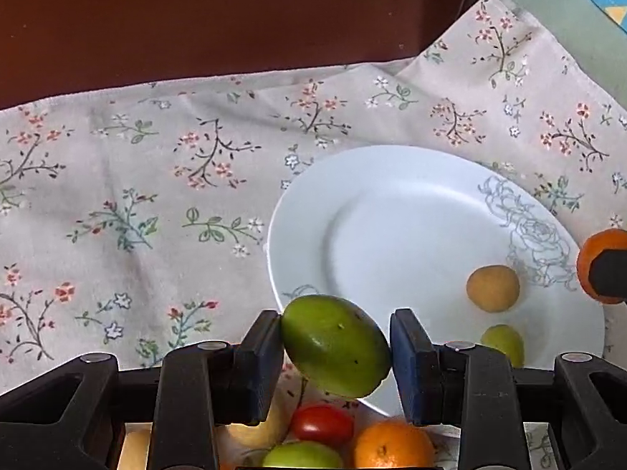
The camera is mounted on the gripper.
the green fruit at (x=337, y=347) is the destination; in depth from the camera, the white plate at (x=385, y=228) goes closer
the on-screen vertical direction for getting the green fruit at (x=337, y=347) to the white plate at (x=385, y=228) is up
